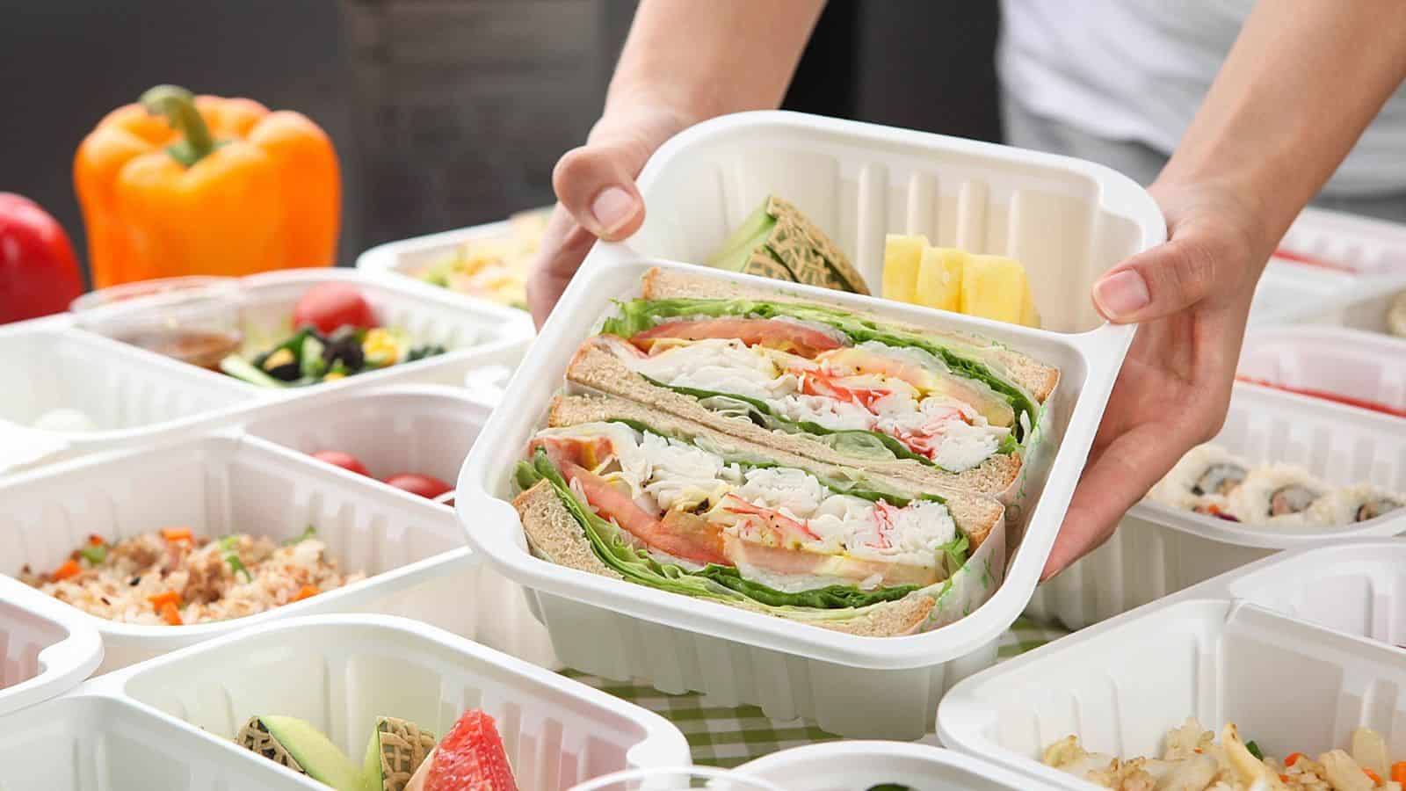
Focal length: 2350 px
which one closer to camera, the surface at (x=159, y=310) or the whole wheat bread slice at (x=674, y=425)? Going with the whole wheat bread slice at (x=674, y=425).
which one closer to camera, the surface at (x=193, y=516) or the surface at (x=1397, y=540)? Going with the surface at (x=1397, y=540).
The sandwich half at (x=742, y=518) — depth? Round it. The sandwich half at (x=742, y=518) sits about 24 inches away.
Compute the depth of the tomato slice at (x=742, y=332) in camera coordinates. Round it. I'd estimate 26 inches.
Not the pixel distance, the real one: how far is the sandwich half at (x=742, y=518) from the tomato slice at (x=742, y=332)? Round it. Close to 3 inches.
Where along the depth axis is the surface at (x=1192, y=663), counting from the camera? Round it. The depth is 25 inches.
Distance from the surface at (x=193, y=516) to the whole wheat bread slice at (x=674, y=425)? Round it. 9 inches or so.
